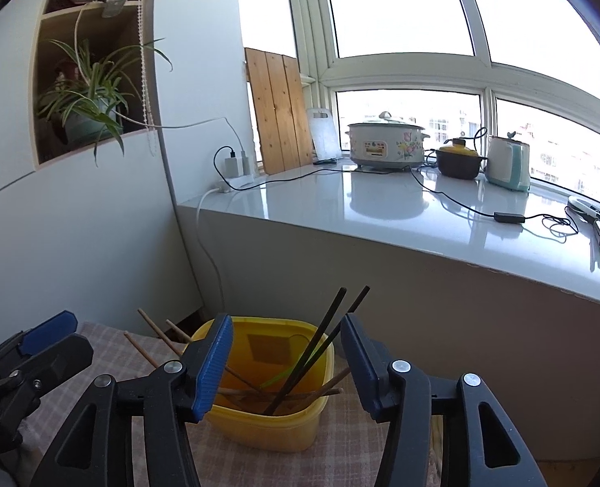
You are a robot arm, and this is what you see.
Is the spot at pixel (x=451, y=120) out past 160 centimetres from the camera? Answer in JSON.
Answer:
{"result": false}
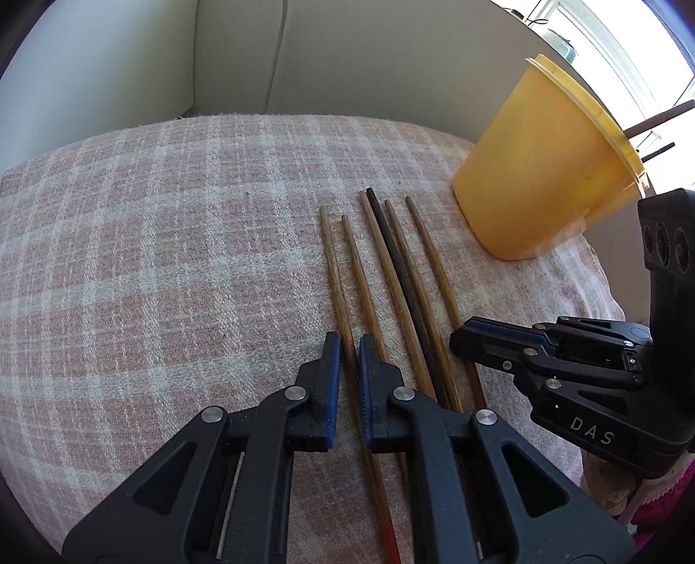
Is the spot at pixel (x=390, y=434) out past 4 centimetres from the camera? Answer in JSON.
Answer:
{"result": true}
